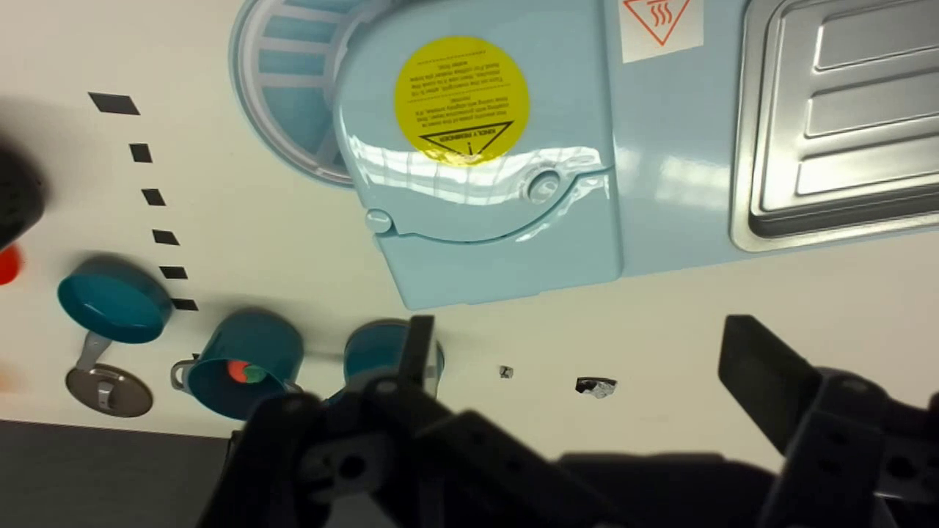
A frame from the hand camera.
Image-space vertical direction of the yellow sticker at [461, 90] relative to the lid at [106, 387]: up or down? -> up
Does the yellow sticker at [461, 90] measure over 10 cm across? (yes/no) -> no
Against the lid at [106, 387], is the yellow sticker at [461, 90] positioned right or left in this shot? -> right
If the yellow sticker at [461, 90] is the reference, is the lid at [106, 387] farther from the camera or closer? -> farther
